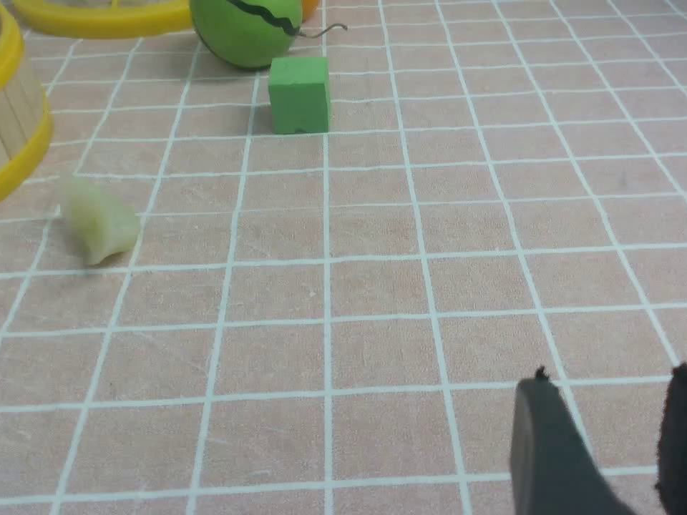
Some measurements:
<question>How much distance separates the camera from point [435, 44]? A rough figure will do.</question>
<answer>20 inches</answer>
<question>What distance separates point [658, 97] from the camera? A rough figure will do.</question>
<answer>17 inches</answer>
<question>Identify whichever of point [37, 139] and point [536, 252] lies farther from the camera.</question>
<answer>point [37, 139]</answer>
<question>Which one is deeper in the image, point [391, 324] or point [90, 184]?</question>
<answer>point [90, 184]</answer>
